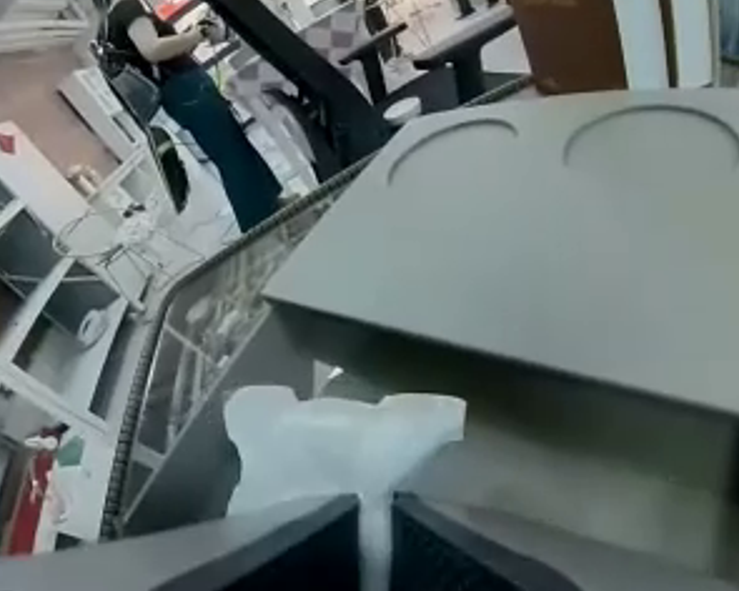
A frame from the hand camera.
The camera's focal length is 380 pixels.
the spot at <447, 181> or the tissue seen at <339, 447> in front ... tissue seen at <339, 447>
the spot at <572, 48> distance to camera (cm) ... 24.3
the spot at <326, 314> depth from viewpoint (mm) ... 167
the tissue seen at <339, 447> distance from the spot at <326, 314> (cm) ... 6.9
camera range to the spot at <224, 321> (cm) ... 33.3
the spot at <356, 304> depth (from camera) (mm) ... 159
